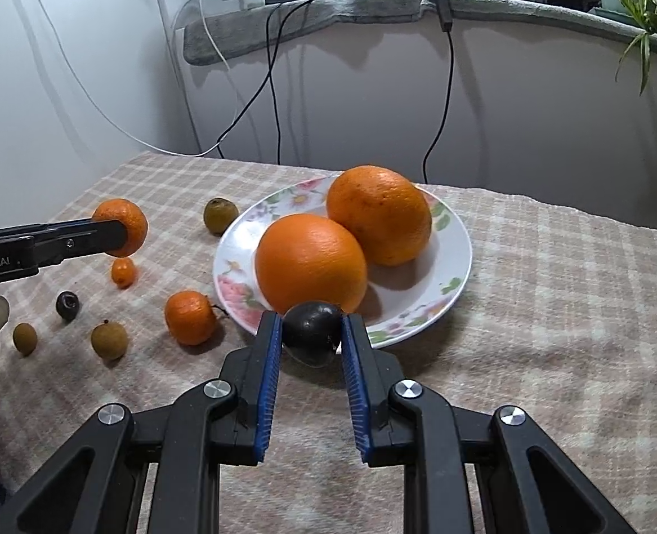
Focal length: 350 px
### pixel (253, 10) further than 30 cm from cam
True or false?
true

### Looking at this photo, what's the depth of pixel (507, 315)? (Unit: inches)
8.3 in

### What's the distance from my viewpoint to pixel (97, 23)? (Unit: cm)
35.3 cm

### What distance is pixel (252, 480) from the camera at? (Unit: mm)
150 mm

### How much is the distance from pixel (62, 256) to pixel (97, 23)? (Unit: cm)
48.1 cm

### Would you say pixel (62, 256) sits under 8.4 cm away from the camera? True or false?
false

